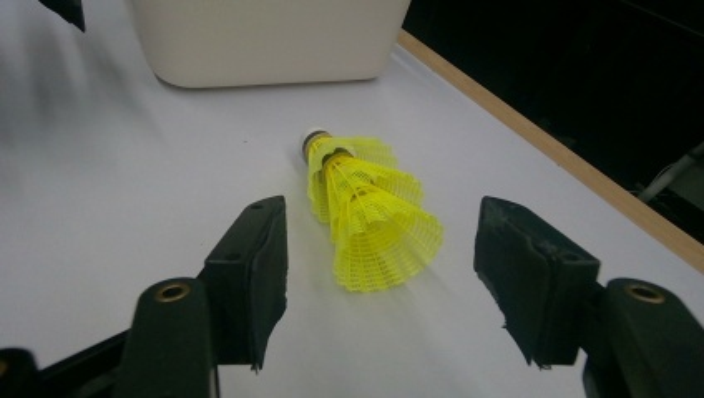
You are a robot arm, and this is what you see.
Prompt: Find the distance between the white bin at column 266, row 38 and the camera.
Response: Roughly 30.3 centimetres.

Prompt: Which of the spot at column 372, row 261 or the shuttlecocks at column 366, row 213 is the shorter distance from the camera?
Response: The shuttlecocks at column 366, row 213.

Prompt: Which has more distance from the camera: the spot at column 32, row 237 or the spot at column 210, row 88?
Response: The spot at column 210, row 88.

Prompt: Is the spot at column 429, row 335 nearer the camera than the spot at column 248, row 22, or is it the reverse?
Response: The spot at column 429, row 335.

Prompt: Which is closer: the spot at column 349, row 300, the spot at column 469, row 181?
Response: The spot at column 349, row 300.

